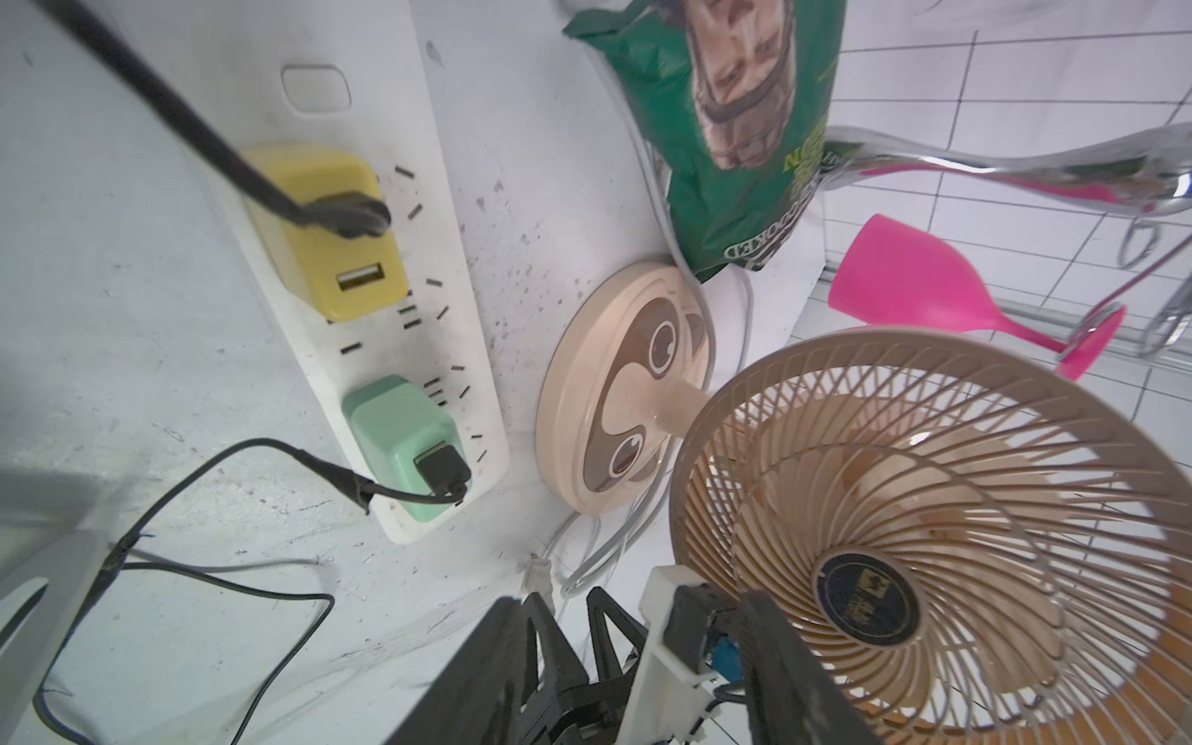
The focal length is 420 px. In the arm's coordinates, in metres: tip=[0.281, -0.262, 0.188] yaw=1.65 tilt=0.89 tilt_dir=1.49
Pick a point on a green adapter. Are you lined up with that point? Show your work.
Green adapter: pixel (403, 446)
Where the gripper would land if lowered straight down: (321, 361)
Gap right in the picture ≈ 0.004 m
Gap up in the picture ≈ -0.017 m
Picture right, in the arm's axes = (cos(yaw), sin(yaw)) = (cos(1.65), sin(1.65)) = (-0.079, 0.997)
Picture up, in the arm's axes = (-sin(yaw), cos(yaw)) = (-0.997, -0.079)
Move = gap right × picture right + gap up × picture up = 0.004 × (-0.079, 0.997) + (-0.017) × (-0.997, -0.079) = (0.017, 0.005) m
Target = tip + move = (0.281, -0.262) + (0.017, 0.005) = (0.298, -0.257) m
Length of the move = √(0.017² + 0.005²) = 0.018 m
Lined up (within 0.02 m)? 0.018 < 0.02, so yes
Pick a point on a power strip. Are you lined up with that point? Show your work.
Power strip: pixel (381, 115)
Where the gripper would land if lowered straight down: (321, 361)
Gap right in the picture ≈ 0.053 m
Gap up in the picture ≈ 0.082 m
Picture right, in the arm's axes = (cos(yaw), sin(yaw)) = (cos(1.65), sin(1.65)) = (-0.079, 0.997)
Picture up, in the arm's axes = (-sin(yaw), cos(yaw)) = (-0.997, -0.079)
Move = gap right × picture right + gap up × picture up = 0.053 × (-0.079, 0.997) + 0.082 × (-0.997, -0.079) = (-0.086, 0.046) m
Target = tip + move = (0.281, -0.262) + (-0.086, 0.046) = (0.195, -0.216) m
Length of the move = √((-0.086)² + 0.046²) = 0.098 m
Lined up (within 0.02 m)? 0.098 ≥ 0.02, so no
